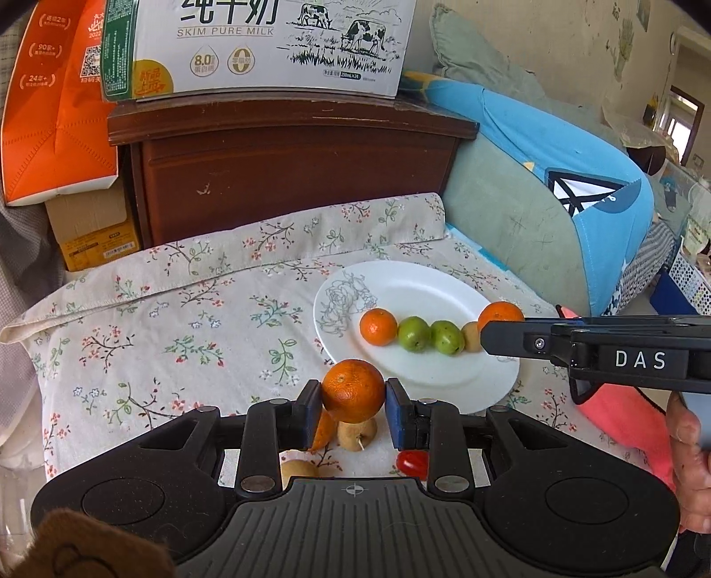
Compute the norm of the vector from the floral-cloth table near (178, 329) to point (355, 315). I need it in m. Tell me briefly.
Close to 0.165 m.
Distance of the floral-cloth table near (178, 329) from the lens? I need it in m. Tell me briefly.
0.264 m from the camera.
How far away from the viewer does point (495, 42) sit? I need it in m. Answer in a sentence.
I'd say 0.711 m.
Tell me if point (412, 311) is nearer to the camera than 0.2 m.
No
Going by depth from the camera, is point (401, 182) the nearer one relative to point (158, 256)?
No
Please tell me the depth of point (412, 298) as seen from the camera. I need it in m. Tell me briefly.
Roughly 0.353 m.
Is it more than 0.1 m from the camera to point (355, 315)?
Yes
